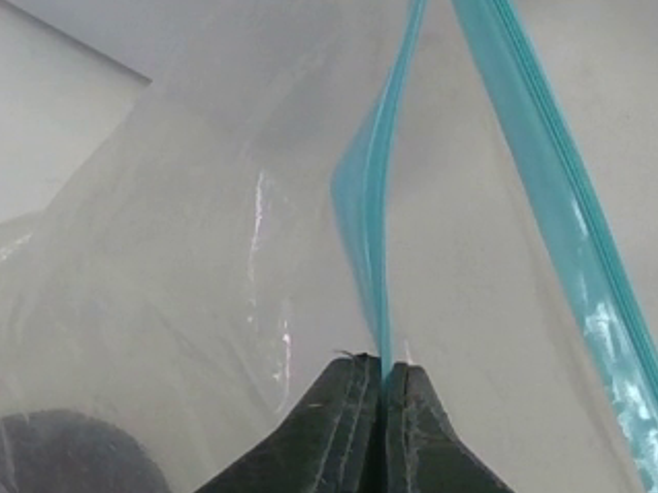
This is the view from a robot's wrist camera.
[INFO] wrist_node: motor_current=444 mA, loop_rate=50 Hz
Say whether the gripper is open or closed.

Closed, pinching a teal edge

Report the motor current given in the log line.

444 mA

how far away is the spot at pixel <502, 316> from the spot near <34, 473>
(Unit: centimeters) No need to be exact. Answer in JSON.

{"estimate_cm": 20}

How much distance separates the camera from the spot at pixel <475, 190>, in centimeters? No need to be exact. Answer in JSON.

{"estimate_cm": 42}

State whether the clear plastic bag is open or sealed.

The bag is open, with its two teal edges spread apart.

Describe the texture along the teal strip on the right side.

Thin ridges running lengthwise

